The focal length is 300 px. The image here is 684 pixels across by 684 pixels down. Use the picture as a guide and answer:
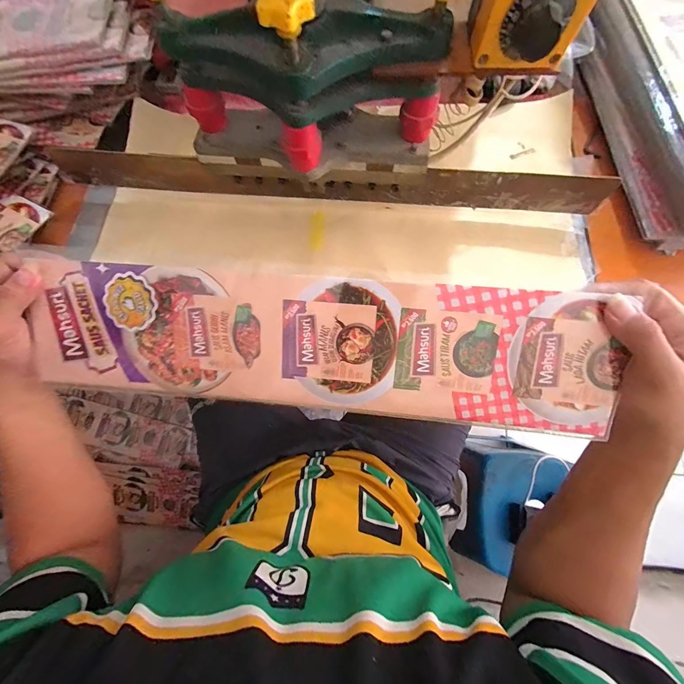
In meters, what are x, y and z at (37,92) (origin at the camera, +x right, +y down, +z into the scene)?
(-0.444, -0.364, 0.444)

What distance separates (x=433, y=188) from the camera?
1.317 ft

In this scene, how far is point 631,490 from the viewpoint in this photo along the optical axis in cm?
28.5

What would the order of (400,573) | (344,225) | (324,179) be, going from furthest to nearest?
(344,225) > (324,179) > (400,573)

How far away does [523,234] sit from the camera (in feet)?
1.418

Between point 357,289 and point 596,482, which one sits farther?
point 596,482

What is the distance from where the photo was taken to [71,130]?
474 millimetres

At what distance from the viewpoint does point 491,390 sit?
0.916ft

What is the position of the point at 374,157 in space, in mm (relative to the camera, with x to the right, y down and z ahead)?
(35, -203, 335)

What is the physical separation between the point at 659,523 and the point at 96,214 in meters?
2.045

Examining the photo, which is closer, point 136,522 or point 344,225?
point 344,225

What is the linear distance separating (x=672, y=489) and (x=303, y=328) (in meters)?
1.678

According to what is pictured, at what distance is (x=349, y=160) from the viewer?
33.2 cm

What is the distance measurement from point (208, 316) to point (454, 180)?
341mm

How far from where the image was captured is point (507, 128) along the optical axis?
1.496ft

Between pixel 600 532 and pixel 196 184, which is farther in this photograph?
pixel 196 184

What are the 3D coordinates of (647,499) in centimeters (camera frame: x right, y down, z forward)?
(28.2, 14.5, 28.1)

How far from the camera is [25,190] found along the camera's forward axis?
449mm

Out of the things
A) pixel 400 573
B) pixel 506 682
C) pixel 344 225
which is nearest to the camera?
pixel 506 682

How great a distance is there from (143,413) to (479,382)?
108.4 cm

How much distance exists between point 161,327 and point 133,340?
0.116ft

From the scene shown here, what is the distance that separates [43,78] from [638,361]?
79.5 centimetres

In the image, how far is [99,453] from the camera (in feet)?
3.243
